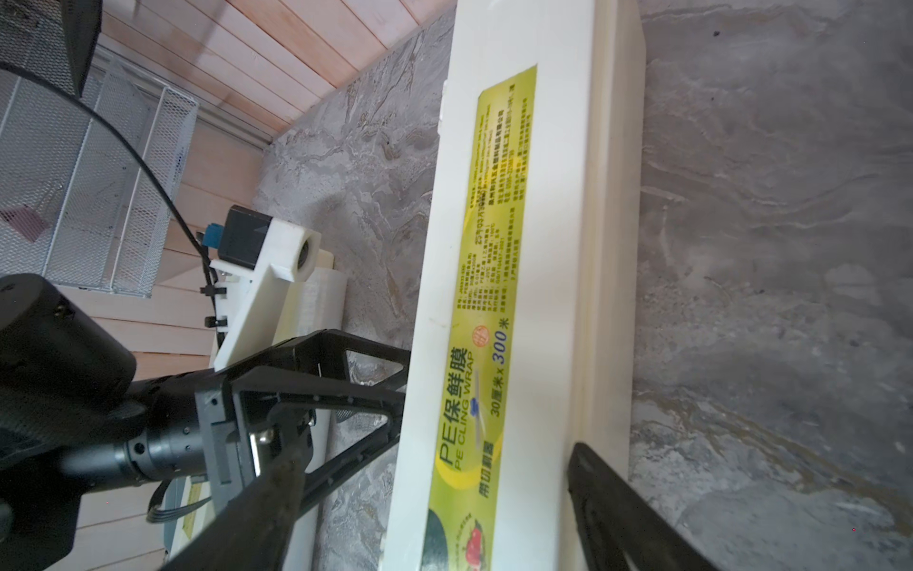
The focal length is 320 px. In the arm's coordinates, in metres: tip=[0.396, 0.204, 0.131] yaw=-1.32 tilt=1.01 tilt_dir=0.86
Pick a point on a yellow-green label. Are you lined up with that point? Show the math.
Yellow-green label: pixel (473, 399)
Spot straight below the gripper: (490, 452)
Error right in the picture ≈ -0.007 m
Error up in the picture ≈ 0.016 m
Picture right, in the arm's axes = (cos(yaw), sin(yaw)) = (cos(-1.32), sin(-1.32)) = (0.248, -0.969)
Picture up, in the arm's axes = (-sin(yaw), cos(yaw)) = (0.969, 0.248)
Move = error right * picture right + error up * picture up = -0.007 * (0.248, -0.969) + 0.016 * (0.969, 0.248) = (0.014, 0.011) m
Goal = tip + move = (0.396, 0.204) + (0.014, 0.011) = (0.410, 0.215) m
Length of the move = sqrt(0.014^2 + 0.011^2) = 0.018 m
Lined up (within 0.02 m)? 0.018 < 0.02, so yes
